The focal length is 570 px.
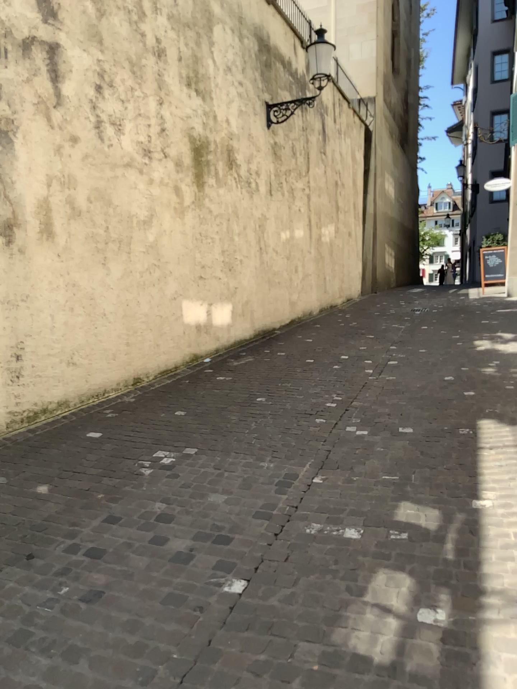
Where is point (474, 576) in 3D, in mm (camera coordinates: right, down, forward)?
(943, 1027, 2502)

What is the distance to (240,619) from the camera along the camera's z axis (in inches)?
92.0

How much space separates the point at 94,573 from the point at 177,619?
0.54m

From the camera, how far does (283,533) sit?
3039 mm

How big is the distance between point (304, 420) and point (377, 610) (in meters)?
2.70

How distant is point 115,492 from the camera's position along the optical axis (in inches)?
139

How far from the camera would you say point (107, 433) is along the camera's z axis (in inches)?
181

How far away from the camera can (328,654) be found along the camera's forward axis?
2086 mm

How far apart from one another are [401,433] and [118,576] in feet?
8.59

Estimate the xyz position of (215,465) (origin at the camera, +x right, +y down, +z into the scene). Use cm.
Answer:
(-31, 86, 398)

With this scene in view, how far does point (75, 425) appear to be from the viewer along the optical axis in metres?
4.80

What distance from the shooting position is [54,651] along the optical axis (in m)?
2.15

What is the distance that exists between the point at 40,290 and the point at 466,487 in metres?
3.75

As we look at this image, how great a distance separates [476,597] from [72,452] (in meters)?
2.92

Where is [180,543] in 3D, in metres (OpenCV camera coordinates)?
(-0.41, 1.04, 2.94)

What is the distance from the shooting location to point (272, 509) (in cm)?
333

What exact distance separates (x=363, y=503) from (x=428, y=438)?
1.24m

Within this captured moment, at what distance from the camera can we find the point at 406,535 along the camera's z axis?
2.89m
